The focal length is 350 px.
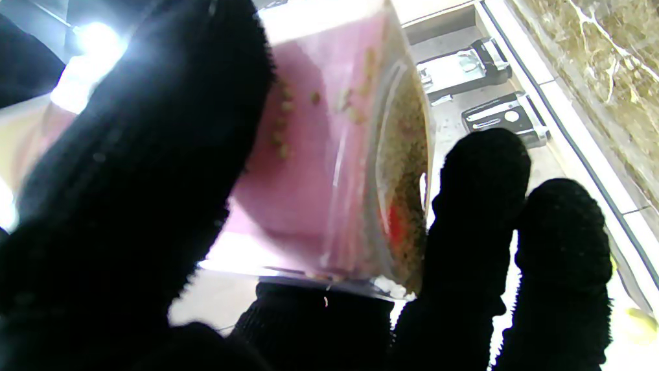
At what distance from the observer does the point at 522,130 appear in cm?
60.5

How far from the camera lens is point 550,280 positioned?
0.09m

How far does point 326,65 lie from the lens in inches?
2.96

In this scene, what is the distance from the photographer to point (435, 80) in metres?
0.71

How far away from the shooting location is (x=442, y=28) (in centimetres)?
81.5

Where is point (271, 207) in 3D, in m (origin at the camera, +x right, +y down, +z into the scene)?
(-0.013, 0.005, 0.077)

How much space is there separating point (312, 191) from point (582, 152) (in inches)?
23.72

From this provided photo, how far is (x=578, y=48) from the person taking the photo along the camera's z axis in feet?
1.39

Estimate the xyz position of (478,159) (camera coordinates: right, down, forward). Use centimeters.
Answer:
(4.1, -0.7, 9.8)

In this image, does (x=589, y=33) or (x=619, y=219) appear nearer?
(x=589, y=33)

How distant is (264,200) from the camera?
7.7 cm

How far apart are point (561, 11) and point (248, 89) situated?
1.631 feet

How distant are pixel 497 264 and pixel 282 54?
0.08 metres

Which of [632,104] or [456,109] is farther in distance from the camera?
[456,109]

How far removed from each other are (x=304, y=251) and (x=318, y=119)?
2.8cm

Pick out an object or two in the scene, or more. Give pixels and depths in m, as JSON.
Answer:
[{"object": "box", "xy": [317, 173], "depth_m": 0.074}]

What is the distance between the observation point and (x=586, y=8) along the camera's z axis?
1.179ft

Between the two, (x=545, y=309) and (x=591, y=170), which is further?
(x=591, y=170)
